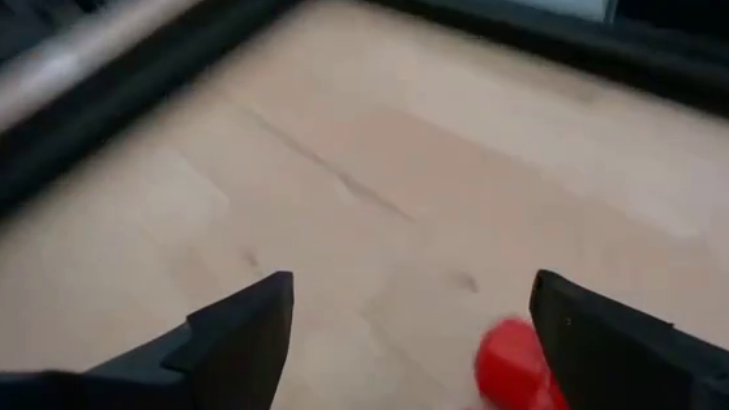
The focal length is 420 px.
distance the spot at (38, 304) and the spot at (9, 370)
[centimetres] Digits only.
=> 3.3
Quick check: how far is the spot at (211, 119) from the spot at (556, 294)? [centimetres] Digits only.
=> 24.9
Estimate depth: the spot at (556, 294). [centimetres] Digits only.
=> 9.2
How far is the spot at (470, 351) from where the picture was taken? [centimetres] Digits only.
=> 14.9
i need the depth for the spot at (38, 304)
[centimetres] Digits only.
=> 22.2
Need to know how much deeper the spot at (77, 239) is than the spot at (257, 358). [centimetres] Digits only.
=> 16.5
